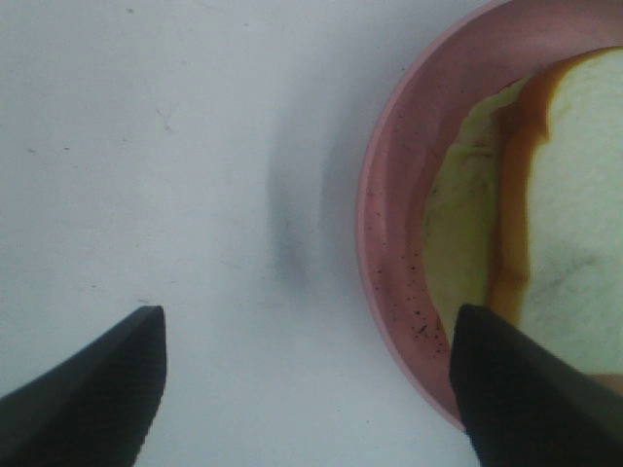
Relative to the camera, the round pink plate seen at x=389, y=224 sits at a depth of twenty-three centimetres.
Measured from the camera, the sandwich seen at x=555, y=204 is nineteen centimetres away.
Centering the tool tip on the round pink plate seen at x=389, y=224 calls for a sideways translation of four centimetres to the right.
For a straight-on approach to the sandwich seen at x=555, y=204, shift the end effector ten centimetres to the right and one centimetre up.
